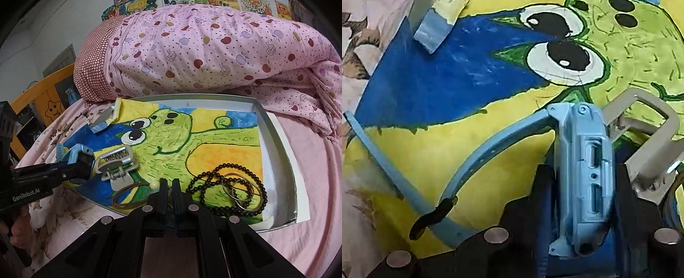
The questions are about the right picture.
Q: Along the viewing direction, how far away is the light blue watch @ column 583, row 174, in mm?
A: 98
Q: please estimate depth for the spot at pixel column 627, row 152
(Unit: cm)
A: 18
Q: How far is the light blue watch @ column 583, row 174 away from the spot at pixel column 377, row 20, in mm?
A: 209
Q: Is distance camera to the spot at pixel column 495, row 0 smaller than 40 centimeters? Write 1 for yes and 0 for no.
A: 1
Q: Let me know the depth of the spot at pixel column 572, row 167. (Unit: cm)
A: 10
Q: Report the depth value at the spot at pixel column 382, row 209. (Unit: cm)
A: 11
